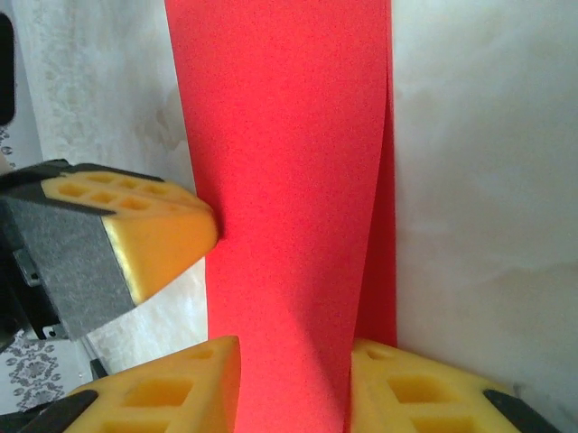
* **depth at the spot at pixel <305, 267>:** 10.7 cm.
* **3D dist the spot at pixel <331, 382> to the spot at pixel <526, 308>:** 6.1 cm.
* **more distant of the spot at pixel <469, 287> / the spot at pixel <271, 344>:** The spot at pixel <271, 344>.
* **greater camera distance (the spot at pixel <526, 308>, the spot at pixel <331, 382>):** The spot at pixel <331, 382>.
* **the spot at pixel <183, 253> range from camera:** 13.2 cm.
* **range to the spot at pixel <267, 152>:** 11.2 cm.
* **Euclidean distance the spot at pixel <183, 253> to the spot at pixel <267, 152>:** 5.1 cm.
